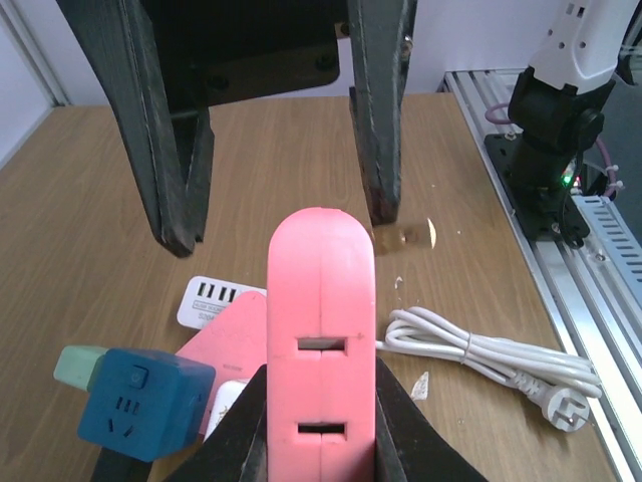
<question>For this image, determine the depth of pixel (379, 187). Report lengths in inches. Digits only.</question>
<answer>3.4</answer>
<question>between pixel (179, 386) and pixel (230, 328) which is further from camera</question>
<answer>pixel (230, 328)</answer>
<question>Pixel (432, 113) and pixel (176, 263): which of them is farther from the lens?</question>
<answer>pixel (432, 113)</answer>
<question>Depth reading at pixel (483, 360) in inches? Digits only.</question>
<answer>13.0</answer>
